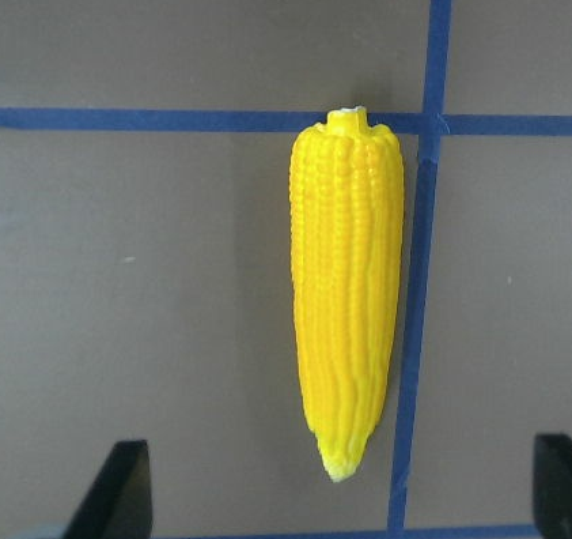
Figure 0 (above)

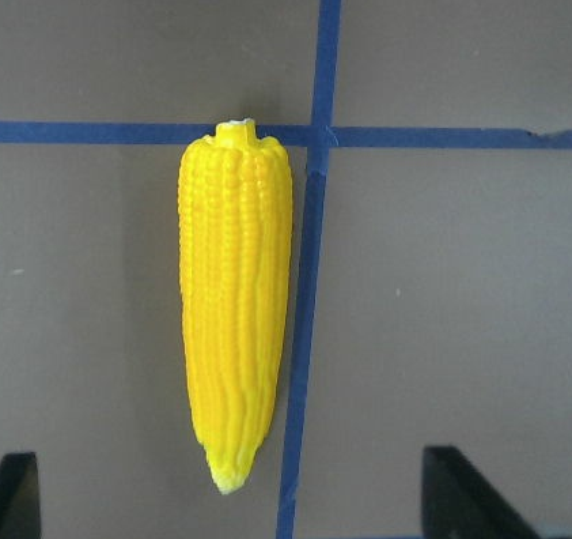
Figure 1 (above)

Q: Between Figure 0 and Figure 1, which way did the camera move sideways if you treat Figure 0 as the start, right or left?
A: right
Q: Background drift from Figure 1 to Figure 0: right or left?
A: right
